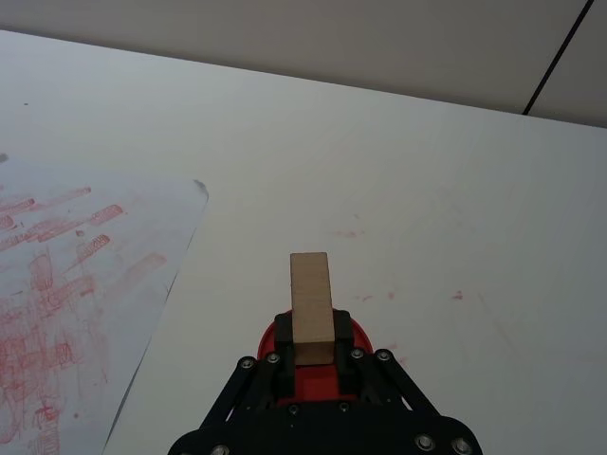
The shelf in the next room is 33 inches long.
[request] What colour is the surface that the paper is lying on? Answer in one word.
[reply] White
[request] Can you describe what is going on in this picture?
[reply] A black gripper is holding a light brown block, with a round red part visible beneath it. On the left lies a sheet of paper covered in red streaks, and a few faint red marks are scattered elsewhere. A plain pale wall or panel with a dark line runs along the top.
[request] Tell me if the spot at (312, 305) is nearer to the camera than 200mm.
[reply] Yes.
[request] State how much farther from the camera the spot at (441, 18) is than the spot at (120, 391). Measure in mm. Reply in plain English.
[reply] It's 106mm deeper.
[request] At what distance from the camera does the spot at (121, 316) appear (mm)? Reply in plain English.
[reply] Approximately 224mm.
[request] Depth reading at the spot at (266, 248) (mm)? Reply in plain English.
[reply] It's about 255mm away.
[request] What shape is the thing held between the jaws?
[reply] It is a long rectangular block with straight edges.
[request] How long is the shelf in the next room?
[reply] 33 inches
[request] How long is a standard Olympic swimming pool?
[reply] 50 metres
